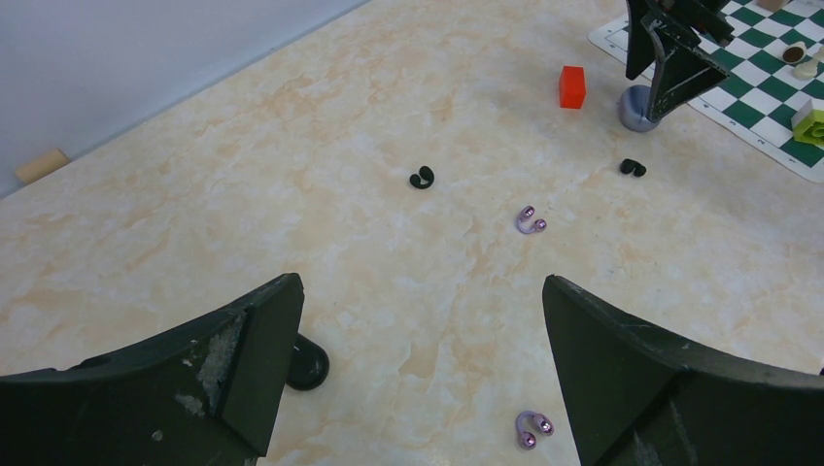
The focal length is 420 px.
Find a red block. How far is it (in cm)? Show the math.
Pixel: (573, 83)
Edges: (572, 66), (572, 108)
Size in pixels = 108 − 66 = 42 px
Physical size ≈ 5.4 cm
Distance = focal length × physical size / size in pixels = 420 × 5.4 / 42 = 54.0 cm
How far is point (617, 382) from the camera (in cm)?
9.2
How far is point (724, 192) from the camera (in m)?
0.45
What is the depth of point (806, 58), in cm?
55.0
